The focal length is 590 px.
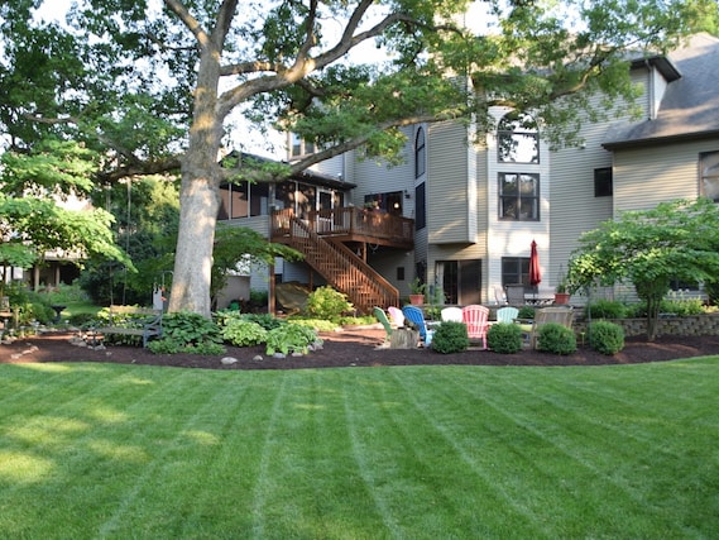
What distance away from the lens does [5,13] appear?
52.2 feet

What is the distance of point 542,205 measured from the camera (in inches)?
846

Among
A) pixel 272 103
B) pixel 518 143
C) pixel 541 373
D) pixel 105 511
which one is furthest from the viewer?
pixel 518 143

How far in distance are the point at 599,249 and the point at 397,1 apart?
8335mm

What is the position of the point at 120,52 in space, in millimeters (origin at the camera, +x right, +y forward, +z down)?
(-6719, 16435, -6113)

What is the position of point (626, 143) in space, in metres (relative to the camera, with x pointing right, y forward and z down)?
(8.59, 18.99, -4.07)

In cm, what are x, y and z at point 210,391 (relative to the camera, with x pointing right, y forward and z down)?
(-185, 726, 150)

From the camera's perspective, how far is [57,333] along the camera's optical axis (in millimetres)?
14544

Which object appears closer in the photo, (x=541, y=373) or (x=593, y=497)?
(x=593, y=497)

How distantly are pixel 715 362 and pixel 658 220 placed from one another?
418cm

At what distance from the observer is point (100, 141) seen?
44.0 feet

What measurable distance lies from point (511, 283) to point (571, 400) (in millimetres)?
15059

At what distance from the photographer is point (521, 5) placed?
1558cm

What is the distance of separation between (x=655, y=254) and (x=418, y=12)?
851 cm

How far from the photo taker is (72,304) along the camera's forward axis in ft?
101

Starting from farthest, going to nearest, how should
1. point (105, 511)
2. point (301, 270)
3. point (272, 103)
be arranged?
point (301, 270) > point (272, 103) > point (105, 511)

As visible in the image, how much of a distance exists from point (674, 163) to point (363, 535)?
19.1 metres

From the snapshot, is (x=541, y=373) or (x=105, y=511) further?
(x=541, y=373)

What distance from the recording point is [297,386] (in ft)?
25.2

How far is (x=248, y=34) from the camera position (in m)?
17.0

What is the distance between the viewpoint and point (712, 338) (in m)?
12.5

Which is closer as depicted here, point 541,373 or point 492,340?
point 541,373

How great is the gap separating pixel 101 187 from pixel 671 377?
1531 centimetres
